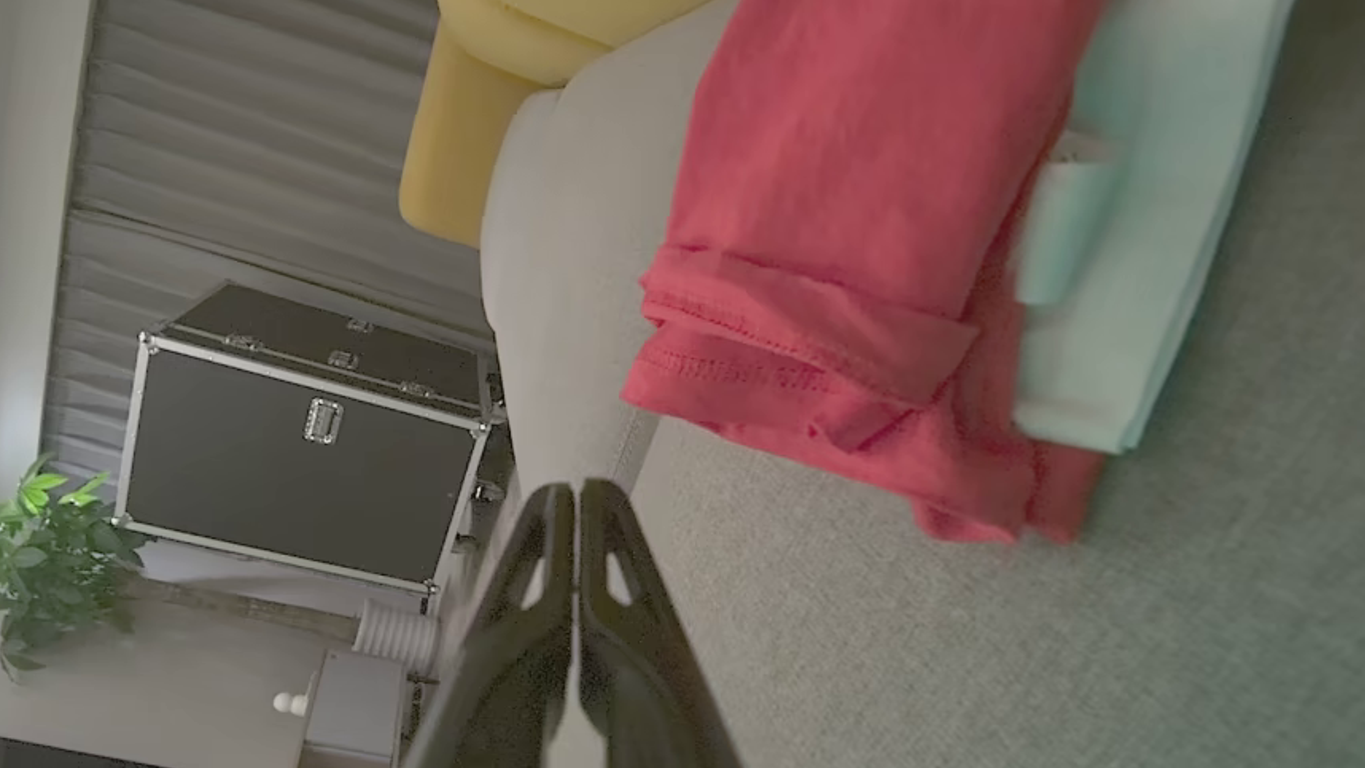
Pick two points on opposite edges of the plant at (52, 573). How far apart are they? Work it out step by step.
Real size ≈ 61.9 cm
Edge pixels: (7, 500), (87, 631)
Size in pixels = √((87 - 7)² + (631 - 500)²) = 153 px
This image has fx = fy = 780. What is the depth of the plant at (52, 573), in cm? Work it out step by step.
Distance from the camera = focal length × real size / size in pixels = 780 × 61.9 / 153 = 315.6 cm
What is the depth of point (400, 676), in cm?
313.5
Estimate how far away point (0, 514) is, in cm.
310.6
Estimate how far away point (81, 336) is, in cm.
356.1
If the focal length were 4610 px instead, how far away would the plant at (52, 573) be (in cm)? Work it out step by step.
Distance from the camera = focal length × real size / size in pixels = 4610 × 61.9 / 153 = 1865.1 cm
